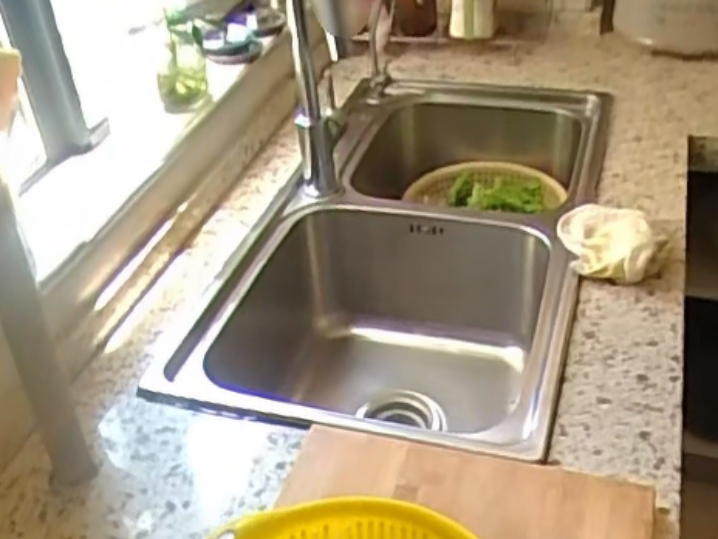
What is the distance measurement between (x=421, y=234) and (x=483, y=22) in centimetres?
42.9

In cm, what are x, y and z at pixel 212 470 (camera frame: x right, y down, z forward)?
(-12.9, 17.6, 75.7)

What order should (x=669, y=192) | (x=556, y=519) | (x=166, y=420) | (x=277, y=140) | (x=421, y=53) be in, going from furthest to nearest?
(x=421, y=53), (x=277, y=140), (x=669, y=192), (x=166, y=420), (x=556, y=519)

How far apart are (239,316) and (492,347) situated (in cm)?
33.3

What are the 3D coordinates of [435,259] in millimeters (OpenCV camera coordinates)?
(100, -13, 1126)

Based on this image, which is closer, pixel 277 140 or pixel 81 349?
pixel 81 349

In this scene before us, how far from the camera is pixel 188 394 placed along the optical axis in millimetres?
837

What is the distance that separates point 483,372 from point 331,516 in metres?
0.56

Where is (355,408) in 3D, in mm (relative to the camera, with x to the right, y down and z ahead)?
(-5, 184, 1141)

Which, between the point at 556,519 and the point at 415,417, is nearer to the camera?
the point at 556,519

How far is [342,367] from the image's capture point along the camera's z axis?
3.742ft

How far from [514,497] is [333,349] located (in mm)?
494

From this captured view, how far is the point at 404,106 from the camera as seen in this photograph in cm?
136.1

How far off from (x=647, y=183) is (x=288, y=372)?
52.5 centimetres

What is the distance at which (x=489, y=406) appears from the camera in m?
1.10

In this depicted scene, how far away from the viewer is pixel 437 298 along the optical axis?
119.7 cm

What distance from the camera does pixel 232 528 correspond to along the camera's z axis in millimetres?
566

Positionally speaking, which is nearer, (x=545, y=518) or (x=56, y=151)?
(x=545, y=518)

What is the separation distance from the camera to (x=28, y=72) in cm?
97.2

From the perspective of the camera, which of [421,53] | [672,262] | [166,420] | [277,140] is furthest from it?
[421,53]

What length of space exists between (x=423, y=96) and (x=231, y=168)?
0.39 m

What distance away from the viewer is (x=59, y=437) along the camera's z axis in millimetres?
755

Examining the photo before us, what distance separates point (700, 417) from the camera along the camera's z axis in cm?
150.1
